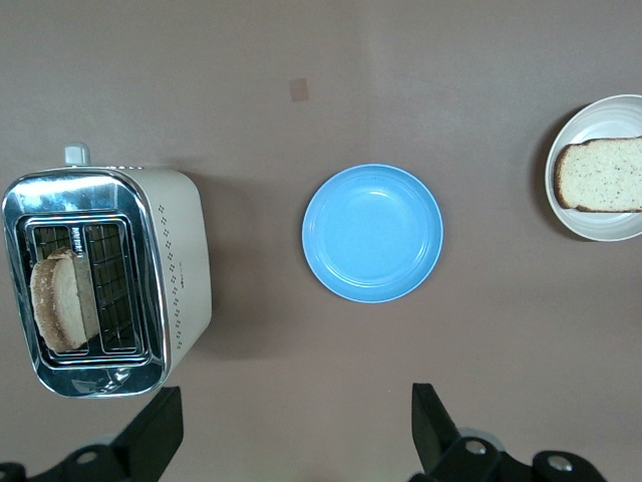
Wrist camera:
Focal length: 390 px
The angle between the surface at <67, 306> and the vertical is 1°.
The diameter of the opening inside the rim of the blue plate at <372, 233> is 18.5 centimeters.
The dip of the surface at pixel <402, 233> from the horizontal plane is 3°.
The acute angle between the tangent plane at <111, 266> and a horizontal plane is 64°.
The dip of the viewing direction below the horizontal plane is 80°.
